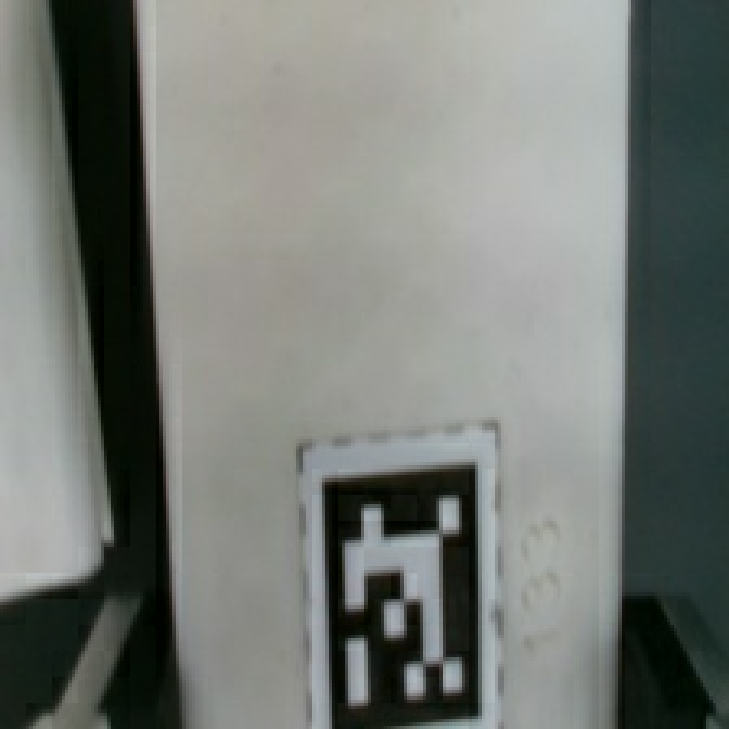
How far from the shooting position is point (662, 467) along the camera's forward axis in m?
0.14

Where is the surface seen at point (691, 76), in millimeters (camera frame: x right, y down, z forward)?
(81, -40, 130)

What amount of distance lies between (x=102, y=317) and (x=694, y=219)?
14.3 cm

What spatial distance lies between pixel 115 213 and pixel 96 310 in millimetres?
12

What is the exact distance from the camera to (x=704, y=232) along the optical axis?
13.4 centimetres

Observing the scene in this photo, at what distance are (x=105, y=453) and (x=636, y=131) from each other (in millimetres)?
131

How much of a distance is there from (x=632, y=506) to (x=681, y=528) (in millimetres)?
16

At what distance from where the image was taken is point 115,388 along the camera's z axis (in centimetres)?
11.0

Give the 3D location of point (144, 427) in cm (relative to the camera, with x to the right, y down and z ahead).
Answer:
(-4.9, 0.9, 11.3)

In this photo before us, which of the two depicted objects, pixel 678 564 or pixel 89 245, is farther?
pixel 678 564

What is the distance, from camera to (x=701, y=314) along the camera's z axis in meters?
0.14

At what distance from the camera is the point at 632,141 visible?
12.8cm

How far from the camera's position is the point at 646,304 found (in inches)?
5.23

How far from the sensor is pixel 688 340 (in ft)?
0.45

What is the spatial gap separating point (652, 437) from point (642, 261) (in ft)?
0.09

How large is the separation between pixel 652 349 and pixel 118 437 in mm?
130

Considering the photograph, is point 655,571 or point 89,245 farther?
point 655,571

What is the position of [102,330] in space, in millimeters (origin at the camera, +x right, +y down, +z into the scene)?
(-56, -3, 108)

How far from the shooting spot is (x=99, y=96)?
0.341ft

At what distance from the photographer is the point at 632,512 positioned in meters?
0.14
